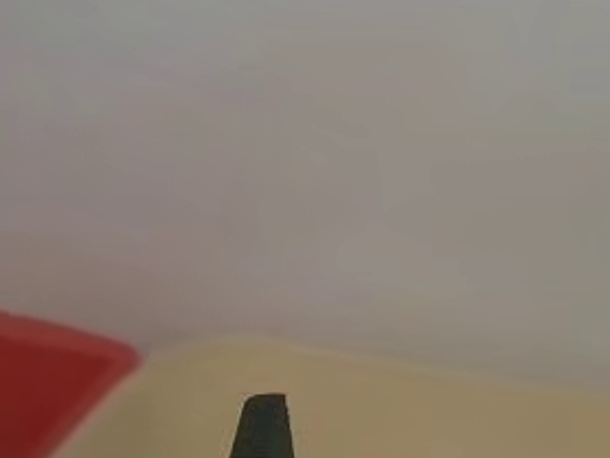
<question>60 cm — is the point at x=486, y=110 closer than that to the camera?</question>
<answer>Yes</answer>
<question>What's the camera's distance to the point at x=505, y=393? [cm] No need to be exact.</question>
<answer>35 cm</answer>
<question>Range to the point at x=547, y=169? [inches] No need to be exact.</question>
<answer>14 in</answer>
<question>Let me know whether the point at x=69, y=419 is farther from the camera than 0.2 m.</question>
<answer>Yes</answer>
